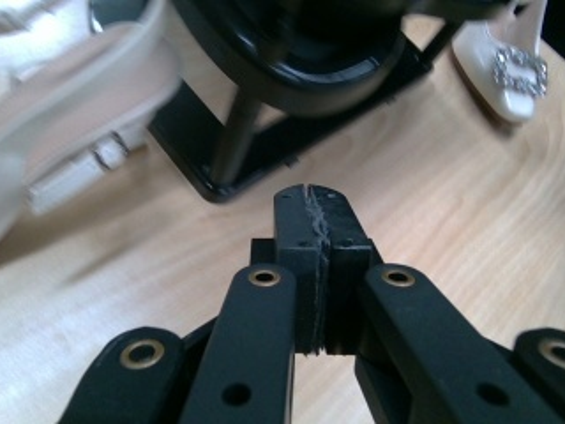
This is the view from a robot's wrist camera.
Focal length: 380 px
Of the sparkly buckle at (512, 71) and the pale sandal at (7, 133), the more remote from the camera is the sparkly buckle.
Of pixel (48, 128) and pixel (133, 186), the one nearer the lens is pixel (48, 128).
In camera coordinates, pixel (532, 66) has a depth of 365 mm.
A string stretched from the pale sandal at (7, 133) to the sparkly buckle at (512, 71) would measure 397 mm.
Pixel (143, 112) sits 155 mm from the camera.
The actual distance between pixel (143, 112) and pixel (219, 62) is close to 37 mm.
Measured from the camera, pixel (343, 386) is 211 mm away.
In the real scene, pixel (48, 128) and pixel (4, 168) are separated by 24 mm, point to point.
